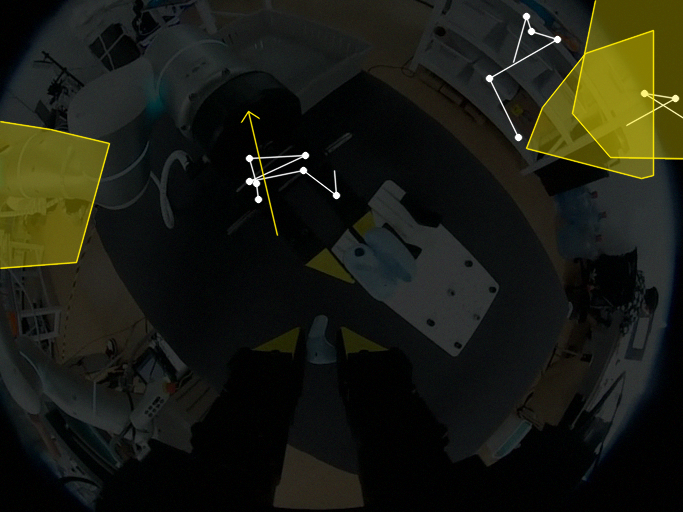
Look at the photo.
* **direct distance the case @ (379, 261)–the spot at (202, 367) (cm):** 36.5
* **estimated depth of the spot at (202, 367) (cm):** 31.6
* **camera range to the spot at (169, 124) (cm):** 34.5
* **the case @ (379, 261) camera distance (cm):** 16.1
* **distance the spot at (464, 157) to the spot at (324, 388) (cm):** 49.6
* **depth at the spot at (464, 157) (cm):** 35.9
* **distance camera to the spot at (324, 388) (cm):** 32.2
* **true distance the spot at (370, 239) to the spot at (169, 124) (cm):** 49.9
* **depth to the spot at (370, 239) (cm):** 15.9
